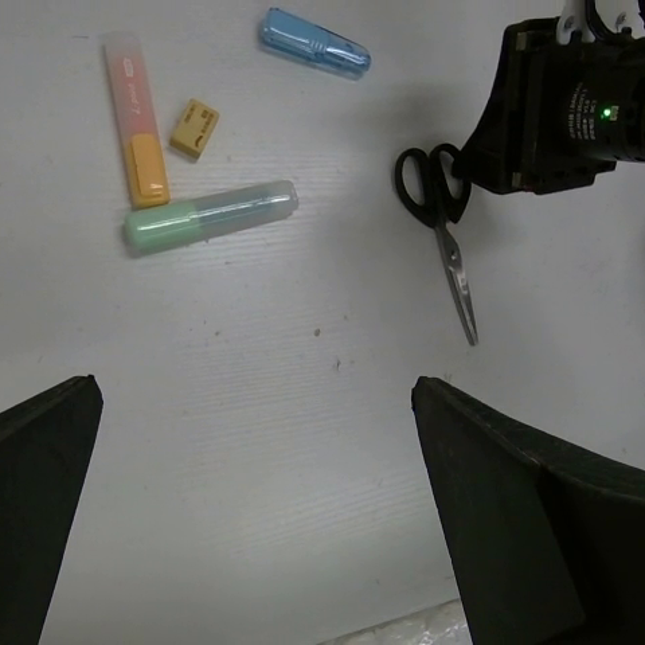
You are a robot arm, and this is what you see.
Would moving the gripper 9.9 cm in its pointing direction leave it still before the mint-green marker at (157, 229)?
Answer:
Yes.
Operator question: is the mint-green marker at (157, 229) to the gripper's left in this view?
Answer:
Yes.
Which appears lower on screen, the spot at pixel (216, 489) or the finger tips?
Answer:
The spot at pixel (216, 489).
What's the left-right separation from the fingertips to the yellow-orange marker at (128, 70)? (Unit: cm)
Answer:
Left: 8.9 cm.
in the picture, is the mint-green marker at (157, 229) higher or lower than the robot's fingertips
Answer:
Higher.
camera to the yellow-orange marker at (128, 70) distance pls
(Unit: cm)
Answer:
33.7 cm.
